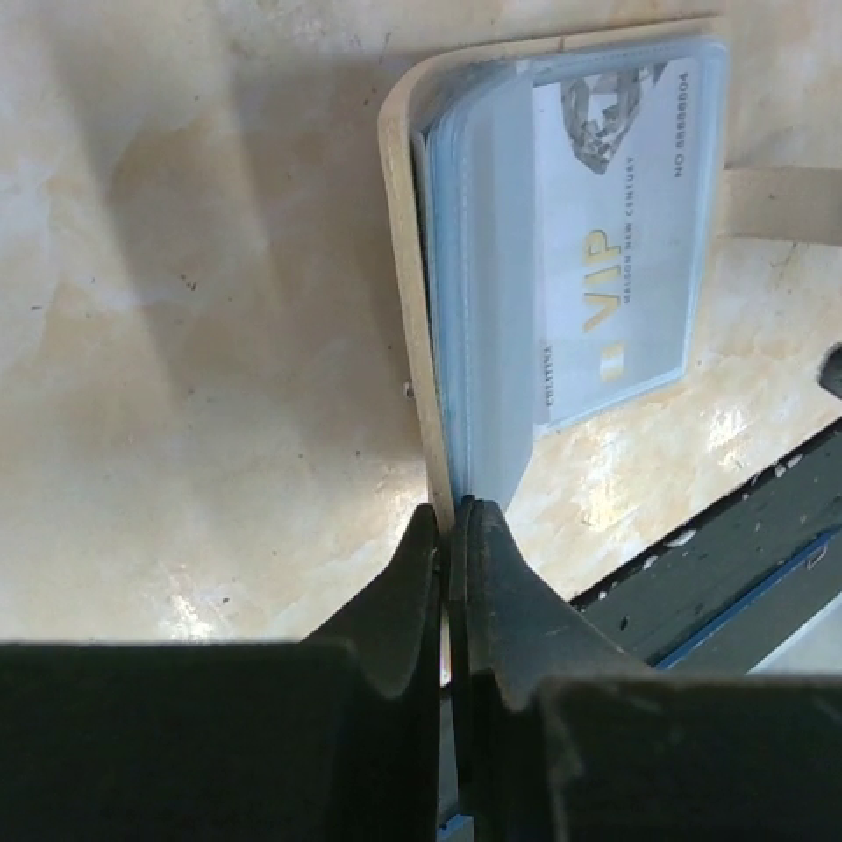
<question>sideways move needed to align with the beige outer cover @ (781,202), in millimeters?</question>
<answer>right 91 mm</answer>
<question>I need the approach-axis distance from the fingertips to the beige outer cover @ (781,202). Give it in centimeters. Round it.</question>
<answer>about 10 cm</answer>
